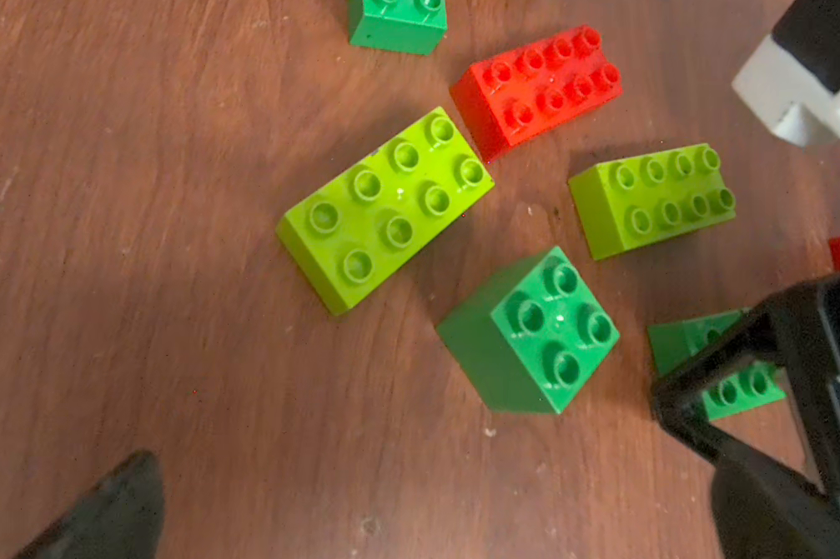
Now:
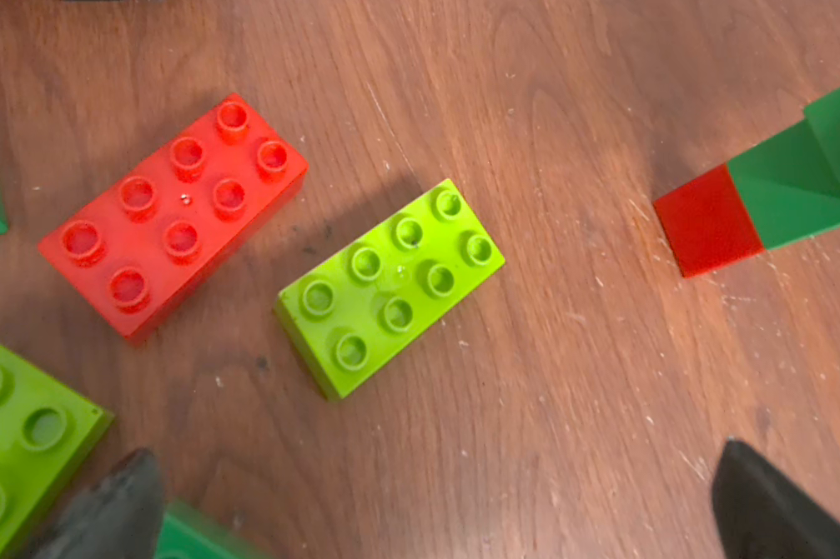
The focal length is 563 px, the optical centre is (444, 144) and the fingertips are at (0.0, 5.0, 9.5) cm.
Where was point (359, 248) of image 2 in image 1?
[650, 159]
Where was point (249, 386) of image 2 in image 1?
[546, 223]
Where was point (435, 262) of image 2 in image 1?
[696, 192]
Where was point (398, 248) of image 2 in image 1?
[675, 171]
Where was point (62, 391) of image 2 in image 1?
[476, 158]
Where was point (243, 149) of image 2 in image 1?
[589, 62]
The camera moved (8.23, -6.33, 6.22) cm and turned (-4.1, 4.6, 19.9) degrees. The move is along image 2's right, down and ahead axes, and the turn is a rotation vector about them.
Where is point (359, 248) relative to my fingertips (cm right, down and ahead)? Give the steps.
Same point in image 1: (650, 159)
Lens distortion: small
With the camera's turn undone = (650, 159) rotated by (4.1, -4.6, -19.9) degrees = (588, 58)
Disparity in x = 588 − 359 = 229 px
Pixels from centre = 588 − 444 = 144 px
Depth = (focal length × move right − pixels from centre × move ahead) ÷ disparity = (563 × 8.23 − 144 × 6.22) ÷ 229 = (4633.49 − 895.68) ÷ 229 = 3737.81 ÷ 229 = 16.3 cm
Right of the camera ≈ -2.5 cm
Down from the camera ≈ 2.8 cm
From the fingertips = (right, down, depth) − fingertips = (-2.5, 2.8, 16.3) − (0.0, 5.0, 9.5) = (-2.5, -2.2, 6.8) cm
Between the fingers? no
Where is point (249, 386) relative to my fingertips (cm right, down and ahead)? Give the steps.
Same point in image 1: (546, 223)
Lens distortion: small
With the camera's turn undone = (546, 223) rotated by (4.1, -4.6, -19.9) degrees = (514, 151)
Disparity in x = 514 − 249 = 265 px
Pixels from centre = 514 − 444 = 70 px
Depth = (focal length × move right − pixels from centre × move ahead) ÷ disparity = (563 × 8.23 − 70 × 6.22) ÷ 265 = (4633.49 − 435.4) ÷ 265 = 4198.09 ÷ 265 = 15.8 cm
Right of the camera ≈ -5.5 cm
Down from the camera ≈ 6.4 cm
From the fingertips = (right, down, depth) − fingertips = (-5.5, 6.4, 15.8) − (0.0, 5.0, 9.5) = (-5.5, 1.4, 6.3) cm
Between the fingers? no
